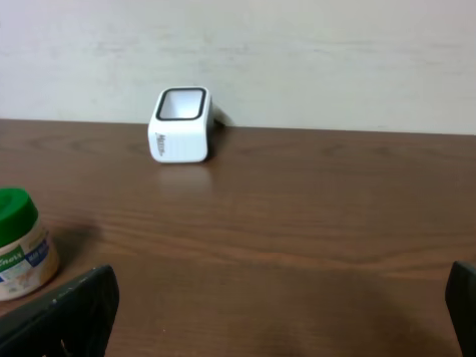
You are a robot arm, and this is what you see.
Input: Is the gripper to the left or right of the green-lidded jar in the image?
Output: right
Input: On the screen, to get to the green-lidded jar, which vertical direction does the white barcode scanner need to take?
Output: down
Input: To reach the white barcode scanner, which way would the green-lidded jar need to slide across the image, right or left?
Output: right
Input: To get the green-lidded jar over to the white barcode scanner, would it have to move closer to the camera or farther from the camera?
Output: farther
